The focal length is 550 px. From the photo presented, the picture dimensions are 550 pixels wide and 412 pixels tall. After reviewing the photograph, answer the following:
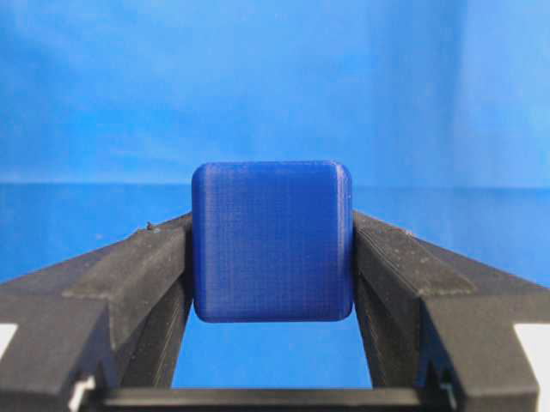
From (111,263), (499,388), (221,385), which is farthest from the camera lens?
(221,385)

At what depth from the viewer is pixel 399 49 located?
0.415m

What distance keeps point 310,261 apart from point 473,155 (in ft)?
1.018

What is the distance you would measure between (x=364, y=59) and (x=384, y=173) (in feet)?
0.290

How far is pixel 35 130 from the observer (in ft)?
1.339

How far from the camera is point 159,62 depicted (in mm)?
414

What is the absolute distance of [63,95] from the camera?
0.411 metres

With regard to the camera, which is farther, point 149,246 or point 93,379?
point 149,246

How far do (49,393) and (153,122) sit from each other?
13.39 inches

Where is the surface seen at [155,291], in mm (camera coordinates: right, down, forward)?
(-23, 19, 115)

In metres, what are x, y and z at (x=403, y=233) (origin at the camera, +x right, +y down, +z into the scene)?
(0.033, 0.008, 0.132)

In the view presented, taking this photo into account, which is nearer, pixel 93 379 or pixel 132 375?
pixel 93 379

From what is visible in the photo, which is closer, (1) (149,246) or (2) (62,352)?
(2) (62,352)

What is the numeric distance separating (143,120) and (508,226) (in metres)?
0.281

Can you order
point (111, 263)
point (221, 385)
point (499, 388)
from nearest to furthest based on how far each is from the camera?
point (499, 388)
point (111, 263)
point (221, 385)

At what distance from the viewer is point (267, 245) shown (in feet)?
0.448

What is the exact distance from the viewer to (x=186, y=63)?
0.414m

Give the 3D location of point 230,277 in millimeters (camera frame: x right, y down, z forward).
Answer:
(-9, 19, 136)

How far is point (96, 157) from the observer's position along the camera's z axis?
0.406 m

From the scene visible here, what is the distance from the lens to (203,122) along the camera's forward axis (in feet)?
1.344

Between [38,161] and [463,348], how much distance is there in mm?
380

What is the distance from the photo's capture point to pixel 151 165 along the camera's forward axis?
406mm

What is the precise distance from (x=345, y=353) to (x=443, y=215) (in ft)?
0.402
